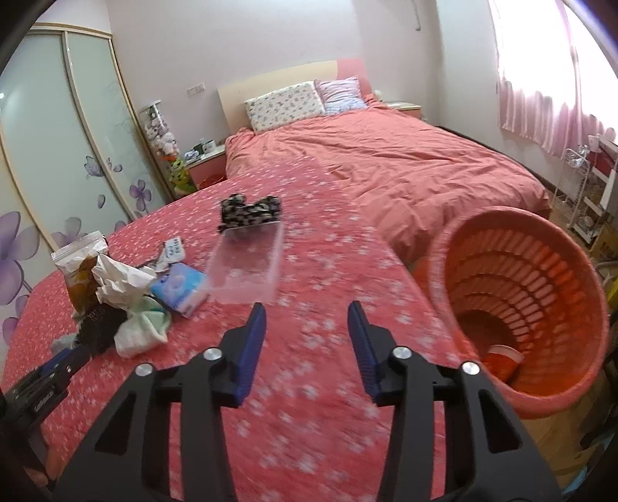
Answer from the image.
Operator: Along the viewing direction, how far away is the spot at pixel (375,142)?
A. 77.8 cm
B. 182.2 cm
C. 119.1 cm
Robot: C
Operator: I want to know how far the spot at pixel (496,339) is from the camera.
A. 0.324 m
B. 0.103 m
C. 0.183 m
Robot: A
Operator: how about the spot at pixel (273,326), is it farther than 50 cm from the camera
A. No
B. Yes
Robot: A
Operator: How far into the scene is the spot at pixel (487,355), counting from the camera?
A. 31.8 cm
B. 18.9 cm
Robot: A
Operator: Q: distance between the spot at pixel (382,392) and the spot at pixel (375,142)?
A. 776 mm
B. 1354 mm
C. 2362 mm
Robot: B
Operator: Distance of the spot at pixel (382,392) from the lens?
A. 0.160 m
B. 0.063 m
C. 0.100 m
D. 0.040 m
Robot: B
